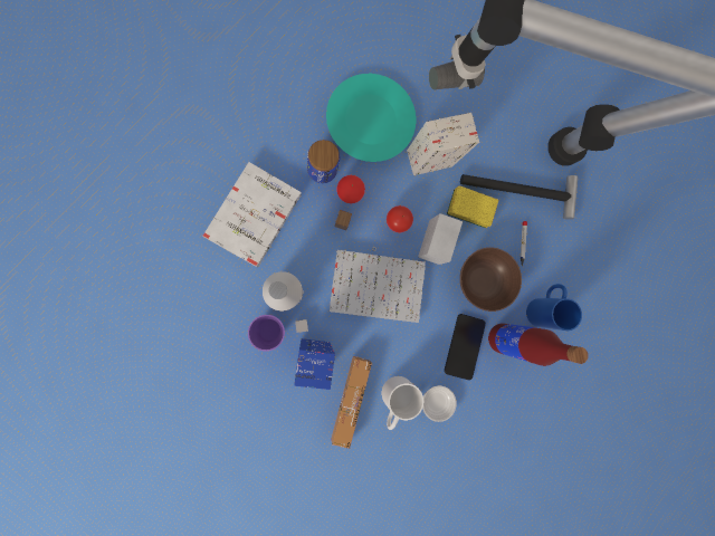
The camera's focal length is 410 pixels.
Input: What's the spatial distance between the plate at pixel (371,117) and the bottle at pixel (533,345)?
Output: Just about 65.5 cm.
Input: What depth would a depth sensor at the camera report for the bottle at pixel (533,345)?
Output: That's 84.0 cm.
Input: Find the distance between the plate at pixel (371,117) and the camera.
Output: 103.5 cm, roughly.
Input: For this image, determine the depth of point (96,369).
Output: It's roughly 92.5 cm from the lens.
